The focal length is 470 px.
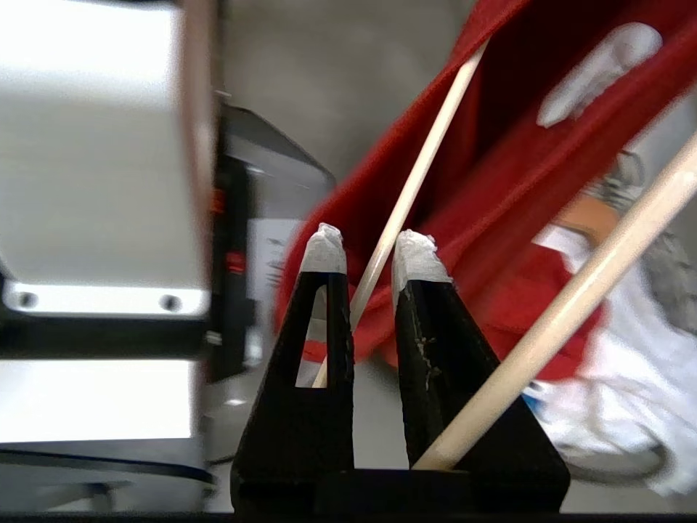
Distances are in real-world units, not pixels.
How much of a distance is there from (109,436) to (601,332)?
0.455 metres

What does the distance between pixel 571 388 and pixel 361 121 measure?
63.2 cm

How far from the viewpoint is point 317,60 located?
0.945 metres

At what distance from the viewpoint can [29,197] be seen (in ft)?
0.645

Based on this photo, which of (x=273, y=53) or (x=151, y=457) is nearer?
(x=151, y=457)

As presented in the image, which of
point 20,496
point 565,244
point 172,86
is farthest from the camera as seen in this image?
point 565,244

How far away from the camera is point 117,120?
150mm

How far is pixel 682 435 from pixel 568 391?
101 millimetres

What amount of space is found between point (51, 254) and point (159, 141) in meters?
0.148

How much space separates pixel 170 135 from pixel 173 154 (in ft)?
0.038

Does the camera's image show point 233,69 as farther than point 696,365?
Yes

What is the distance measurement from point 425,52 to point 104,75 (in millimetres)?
968

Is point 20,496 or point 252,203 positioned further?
point 252,203

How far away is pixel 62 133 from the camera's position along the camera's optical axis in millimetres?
156

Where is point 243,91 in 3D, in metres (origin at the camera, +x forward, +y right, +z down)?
(0.899, -0.202, -0.327)

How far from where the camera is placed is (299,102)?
0.907 metres

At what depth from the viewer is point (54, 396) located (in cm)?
29.4

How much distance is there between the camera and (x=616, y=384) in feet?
1.485

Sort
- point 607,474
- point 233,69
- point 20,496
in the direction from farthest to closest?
point 233,69
point 607,474
point 20,496

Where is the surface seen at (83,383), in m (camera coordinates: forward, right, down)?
(0.300, -0.174, 0.080)

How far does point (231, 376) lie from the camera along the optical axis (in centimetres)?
52.4

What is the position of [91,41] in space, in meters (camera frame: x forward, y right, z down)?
(0.134, -0.075, -0.065)

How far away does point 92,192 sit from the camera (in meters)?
0.194
